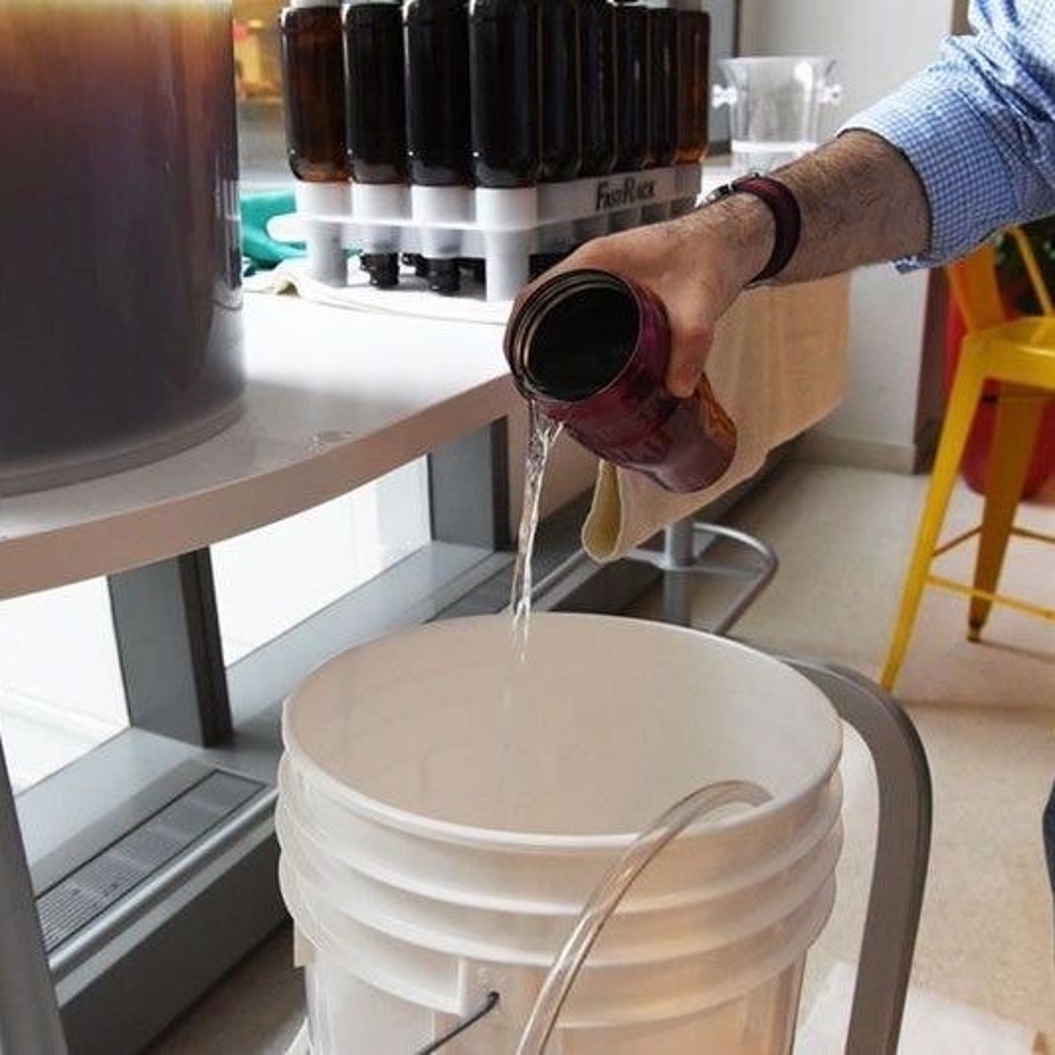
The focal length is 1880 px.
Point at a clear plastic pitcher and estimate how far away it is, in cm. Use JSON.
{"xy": [774, 107], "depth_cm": 259.7}
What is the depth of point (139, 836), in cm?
199.0
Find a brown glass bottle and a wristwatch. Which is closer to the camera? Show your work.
Brown glass bottle: pixel (693, 84), depth: about 178.6 cm
Wristwatch: pixel (778, 214), depth: about 118.0 cm
Comparison: 118.0 < 178.6
Answer: wristwatch
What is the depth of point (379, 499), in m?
2.81
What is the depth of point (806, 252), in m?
1.23
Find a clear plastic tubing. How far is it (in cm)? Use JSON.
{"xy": [616, 895], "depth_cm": 92.6}
